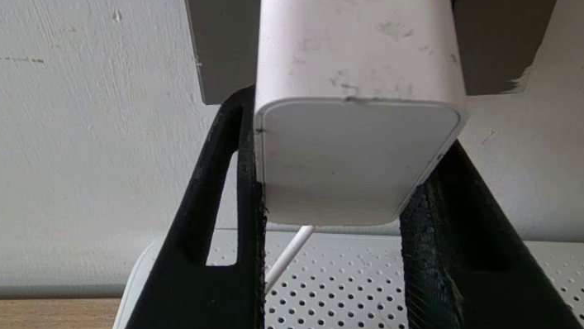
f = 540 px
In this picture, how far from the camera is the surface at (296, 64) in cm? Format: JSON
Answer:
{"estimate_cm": 8.0}
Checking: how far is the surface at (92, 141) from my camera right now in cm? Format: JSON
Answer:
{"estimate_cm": 18.2}
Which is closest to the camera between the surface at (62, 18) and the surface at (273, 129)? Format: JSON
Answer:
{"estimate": "surface at (273, 129)"}
